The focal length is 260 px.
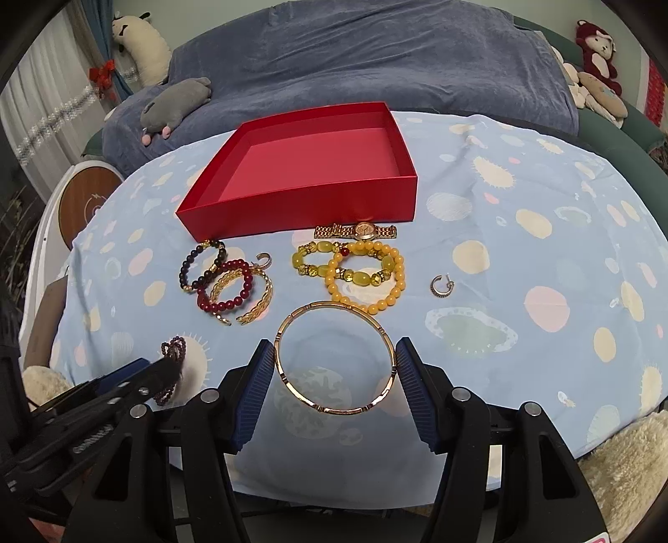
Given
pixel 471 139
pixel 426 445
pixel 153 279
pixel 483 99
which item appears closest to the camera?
pixel 426 445

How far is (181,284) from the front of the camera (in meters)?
0.23

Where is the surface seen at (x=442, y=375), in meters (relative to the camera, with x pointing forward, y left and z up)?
(0.087, -0.040, -0.036)

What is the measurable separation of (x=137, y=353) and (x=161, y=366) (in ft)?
0.33

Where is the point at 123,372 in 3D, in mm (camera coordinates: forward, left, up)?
(144, 168, -73)

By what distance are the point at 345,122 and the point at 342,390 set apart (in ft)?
1.27

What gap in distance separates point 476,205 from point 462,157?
0.353 feet

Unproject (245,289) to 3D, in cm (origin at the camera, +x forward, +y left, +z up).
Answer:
(20.3, 7.3, -0.7)

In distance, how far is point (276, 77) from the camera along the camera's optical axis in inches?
37.80

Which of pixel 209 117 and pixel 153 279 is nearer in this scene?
pixel 153 279

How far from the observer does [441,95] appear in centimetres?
69.8

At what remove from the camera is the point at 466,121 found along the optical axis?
36.3cm

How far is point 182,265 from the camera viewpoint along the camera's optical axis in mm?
246

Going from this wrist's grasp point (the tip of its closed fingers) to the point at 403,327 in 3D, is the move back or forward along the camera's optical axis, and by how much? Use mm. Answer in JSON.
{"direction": "forward", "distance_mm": 48}

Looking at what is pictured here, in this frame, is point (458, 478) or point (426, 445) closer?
point (458, 478)

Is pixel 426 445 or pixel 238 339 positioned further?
pixel 238 339

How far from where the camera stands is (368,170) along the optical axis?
295mm

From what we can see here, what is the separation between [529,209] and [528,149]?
0.19 meters

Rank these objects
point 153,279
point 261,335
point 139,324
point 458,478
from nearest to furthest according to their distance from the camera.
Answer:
point 458,478 → point 261,335 → point 139,324 → point 153,279

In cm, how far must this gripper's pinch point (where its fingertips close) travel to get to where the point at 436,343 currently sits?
7.8

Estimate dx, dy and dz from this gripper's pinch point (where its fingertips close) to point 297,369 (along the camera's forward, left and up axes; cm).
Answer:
(4.2, 2.8, -2.5)

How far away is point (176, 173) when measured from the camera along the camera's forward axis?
16.50 inches

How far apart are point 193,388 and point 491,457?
8.68 inches

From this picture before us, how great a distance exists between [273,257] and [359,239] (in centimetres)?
8.1

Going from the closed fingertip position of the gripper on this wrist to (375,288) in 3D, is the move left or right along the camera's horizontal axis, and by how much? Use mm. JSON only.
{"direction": "right", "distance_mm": 30}

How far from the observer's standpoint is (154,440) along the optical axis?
0.06 metres

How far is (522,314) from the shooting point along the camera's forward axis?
163 millimetres
